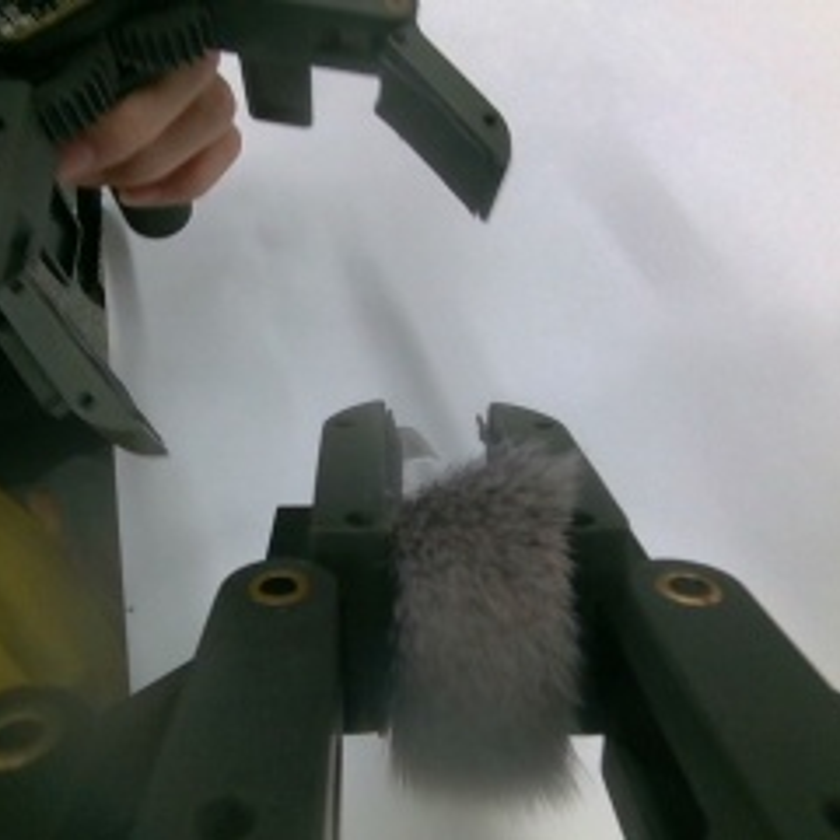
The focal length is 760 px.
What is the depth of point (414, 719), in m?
0.074
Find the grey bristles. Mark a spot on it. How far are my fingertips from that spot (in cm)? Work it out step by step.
Where the fingertips would meet: pixel (430, 461), depth ≈ 11.2 cm
Grey bristles: pixel (488, 614), depth ≈ 7.1 cm
Ahead = object depth − fingertip depth = 7.1 − 11.2 = -4.1 cm
Right of the fingertips ≈ 0.2 cm
Down from the fingertips ≈ 1.2 cm
Total distance = √(ahead² + right² + down²) = √((-4.1)² + 0.2² + 1.2²) = 4.3 cm
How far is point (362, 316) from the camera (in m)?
0.287
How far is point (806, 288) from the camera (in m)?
0.246
